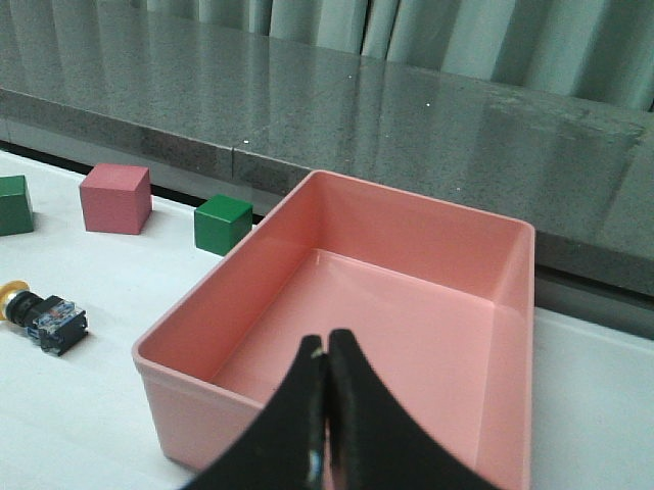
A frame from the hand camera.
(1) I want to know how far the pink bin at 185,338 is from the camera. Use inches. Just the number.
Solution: 14.1
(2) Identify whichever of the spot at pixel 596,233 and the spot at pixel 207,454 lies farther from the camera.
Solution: spot at pixel 596,233
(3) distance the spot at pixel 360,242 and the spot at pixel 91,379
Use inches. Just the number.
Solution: 11.9
